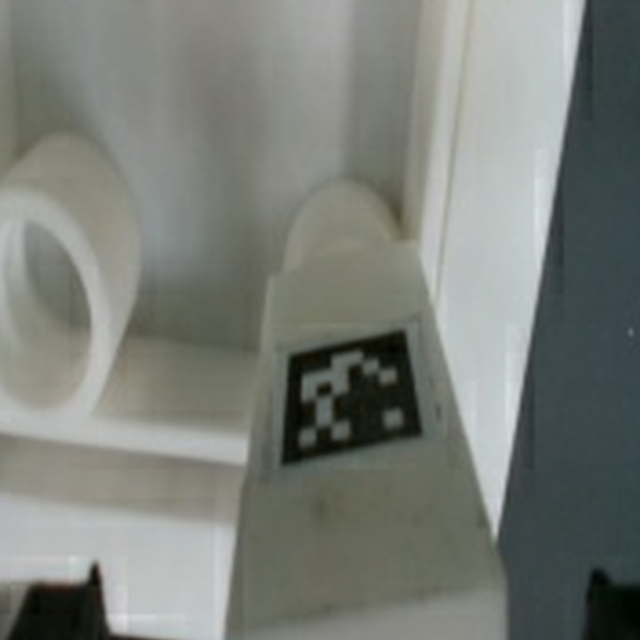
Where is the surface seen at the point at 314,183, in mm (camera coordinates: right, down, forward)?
(-1, -19, 145)

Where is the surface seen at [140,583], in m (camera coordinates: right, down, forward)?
(-0.044, 0.036, 0.140)

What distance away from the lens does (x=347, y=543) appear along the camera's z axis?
0.07m

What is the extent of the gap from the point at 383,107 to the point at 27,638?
0.333ft

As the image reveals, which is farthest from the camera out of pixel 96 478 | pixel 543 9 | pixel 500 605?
pixel 96 478

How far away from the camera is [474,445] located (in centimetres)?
13.0

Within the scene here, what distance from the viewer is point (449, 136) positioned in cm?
11.5

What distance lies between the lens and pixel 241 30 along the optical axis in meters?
0.14

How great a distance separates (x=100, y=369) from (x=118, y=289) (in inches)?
0.45

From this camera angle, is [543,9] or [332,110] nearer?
[543,9]

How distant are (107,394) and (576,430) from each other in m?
0.13

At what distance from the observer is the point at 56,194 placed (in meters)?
0.12

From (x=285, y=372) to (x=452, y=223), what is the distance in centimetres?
4.1

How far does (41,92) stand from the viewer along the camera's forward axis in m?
0.14

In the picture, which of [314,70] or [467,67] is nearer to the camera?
[467,67]

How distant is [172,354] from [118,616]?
39 mm

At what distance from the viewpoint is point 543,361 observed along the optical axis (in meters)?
0.16

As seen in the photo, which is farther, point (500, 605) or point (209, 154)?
point (209, 154)

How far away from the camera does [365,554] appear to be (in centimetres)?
7.1

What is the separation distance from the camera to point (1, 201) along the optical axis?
0.396ft

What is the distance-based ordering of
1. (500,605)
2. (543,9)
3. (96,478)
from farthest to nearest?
(96,478) → (543,9) → (500,605)

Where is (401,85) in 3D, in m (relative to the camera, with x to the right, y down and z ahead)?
(0.020, -0.032, 0.140)

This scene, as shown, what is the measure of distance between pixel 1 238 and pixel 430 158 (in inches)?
3.73
